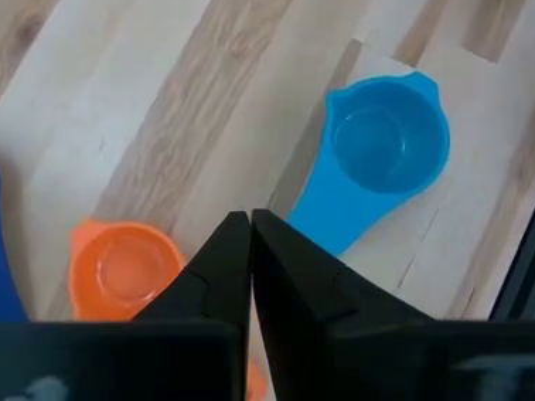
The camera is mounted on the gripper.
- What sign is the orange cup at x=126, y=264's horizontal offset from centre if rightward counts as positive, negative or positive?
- negative
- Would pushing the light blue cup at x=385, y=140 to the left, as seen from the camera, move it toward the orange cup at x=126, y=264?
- yes
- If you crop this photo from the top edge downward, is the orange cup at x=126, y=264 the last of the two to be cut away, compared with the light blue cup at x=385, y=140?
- yes
